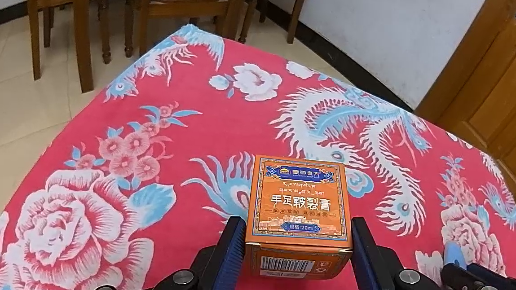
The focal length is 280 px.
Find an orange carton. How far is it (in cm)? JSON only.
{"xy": [299, 214], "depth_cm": 11.4}
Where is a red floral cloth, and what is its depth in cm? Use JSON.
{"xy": [142, 182], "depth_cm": 17.5}
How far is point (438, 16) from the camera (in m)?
1.130
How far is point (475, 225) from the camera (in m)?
0.270
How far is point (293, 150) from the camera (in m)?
0.252
